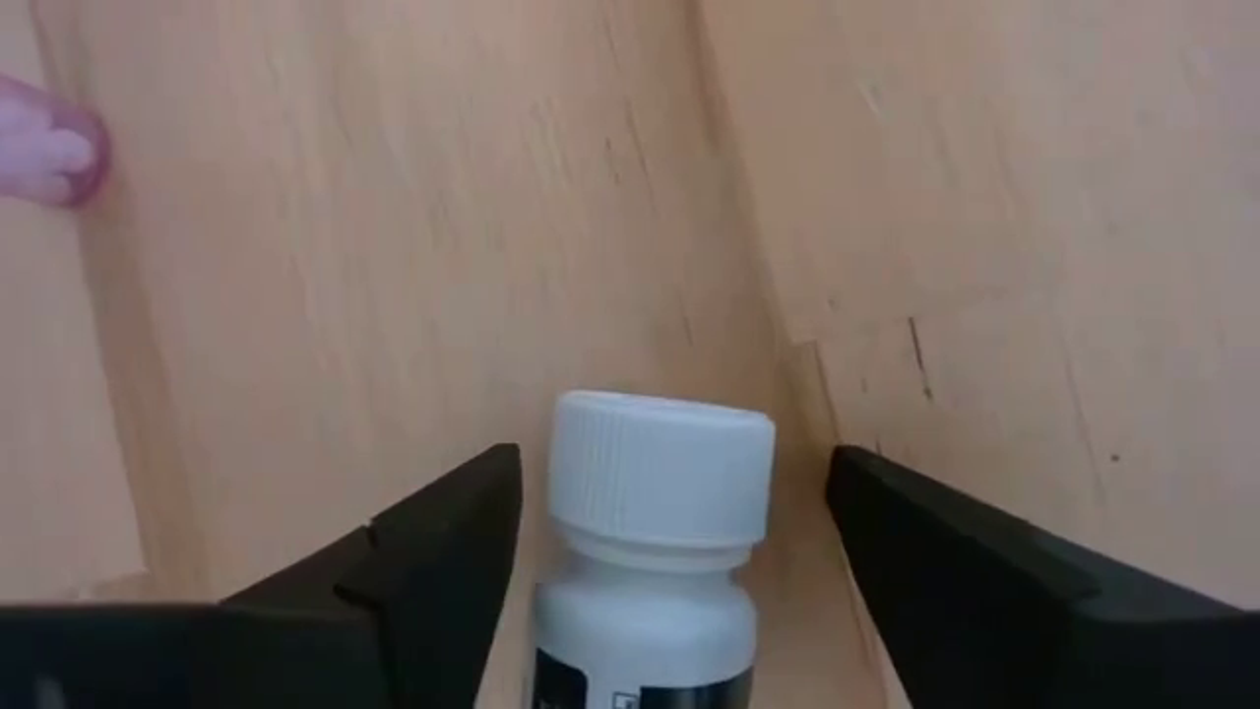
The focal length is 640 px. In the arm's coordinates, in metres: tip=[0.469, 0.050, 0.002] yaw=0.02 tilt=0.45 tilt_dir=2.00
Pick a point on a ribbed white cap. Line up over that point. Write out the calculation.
Ribbed white cap: at (660, 467)
Where the gripper would land: (684, 469)
Offset right in the image ≈ -0.001 m
Offset up in the image ≈ 0.003 m
Image right, in the arm's axes = (cos(yaw), sin(yaw)) = (cos(0.02), sin(0.02)) = (1.000, 0.020)
Image up, in the arm's axes = (-sin(yaw), cos(yaw)) = (-0.020, 1.000)
Move = offset right × image right + offset up × image up = -0.001 × (1.000, 0.020) + 0.003 × (-0.020, 1.000) = (-0.001, 0.003) m
Target = tip + move = (0.469, 0.050) + (-0.001, 0.003) = (0.468, 0.053) m
Length of the move = √((-0.001)² + 0.003²) = 0.003 m
Lined up before moving (within 0.02 m)? 0.003 < 0.02, so yes
